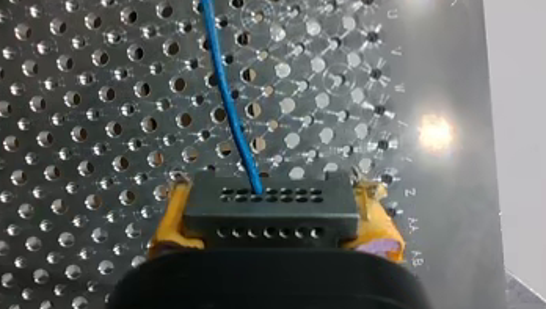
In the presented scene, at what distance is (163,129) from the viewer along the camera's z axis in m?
0.270

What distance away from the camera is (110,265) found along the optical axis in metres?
0.279

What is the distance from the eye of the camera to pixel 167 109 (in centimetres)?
26.9

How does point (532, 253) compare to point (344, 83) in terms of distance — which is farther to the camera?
point (532, 253)

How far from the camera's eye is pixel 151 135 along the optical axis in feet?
0.886

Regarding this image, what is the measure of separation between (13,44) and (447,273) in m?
0.282

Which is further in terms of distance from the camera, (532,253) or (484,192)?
(532,253)

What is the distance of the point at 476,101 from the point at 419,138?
3.7 cm

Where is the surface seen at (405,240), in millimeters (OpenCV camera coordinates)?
(78, 51, 275)

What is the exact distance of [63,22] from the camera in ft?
0.869

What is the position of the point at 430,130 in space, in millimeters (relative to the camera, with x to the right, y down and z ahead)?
(90, -13, 269)

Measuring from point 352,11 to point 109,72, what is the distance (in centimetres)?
14.0

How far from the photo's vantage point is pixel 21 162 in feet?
0.893

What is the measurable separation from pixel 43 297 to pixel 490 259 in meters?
0.267

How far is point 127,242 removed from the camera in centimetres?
27.7

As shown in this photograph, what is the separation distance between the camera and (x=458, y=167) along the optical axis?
0.888ft

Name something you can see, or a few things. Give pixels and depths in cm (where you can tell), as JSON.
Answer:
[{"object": "desk", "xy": [57, 135], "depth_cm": 27.0}, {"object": "black connector", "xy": [269, 203]}]
